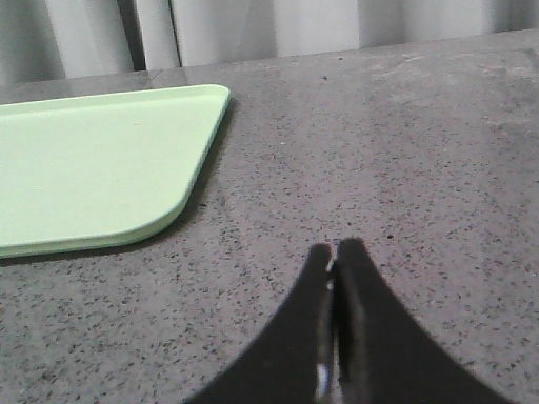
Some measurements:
Compared with the fingertips, the tray at (99,169) sits off to the side by 18.0 cm to the left.
Measured along the approach axis, the fingertips are short of the tray at (99,169) by 25.8 cm.
